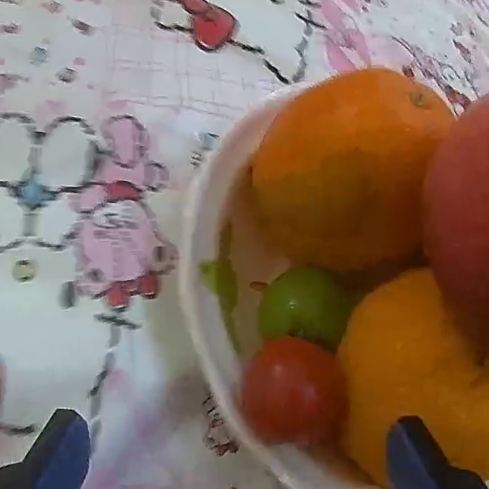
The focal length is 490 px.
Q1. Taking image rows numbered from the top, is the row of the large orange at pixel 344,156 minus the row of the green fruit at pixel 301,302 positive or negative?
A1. negative

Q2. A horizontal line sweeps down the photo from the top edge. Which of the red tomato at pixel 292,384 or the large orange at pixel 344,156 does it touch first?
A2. the large orange

